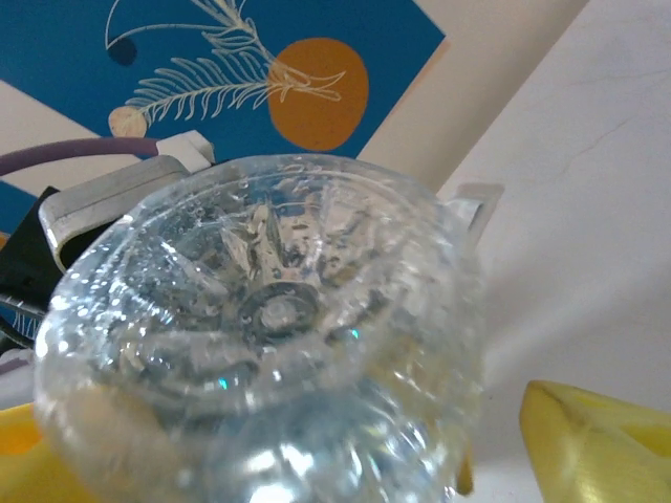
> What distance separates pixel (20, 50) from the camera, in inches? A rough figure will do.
20 in
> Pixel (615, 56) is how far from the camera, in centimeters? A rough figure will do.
52 cm
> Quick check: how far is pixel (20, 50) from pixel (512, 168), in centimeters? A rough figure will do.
65 cm
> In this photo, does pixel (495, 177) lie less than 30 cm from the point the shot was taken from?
no
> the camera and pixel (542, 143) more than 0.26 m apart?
yes
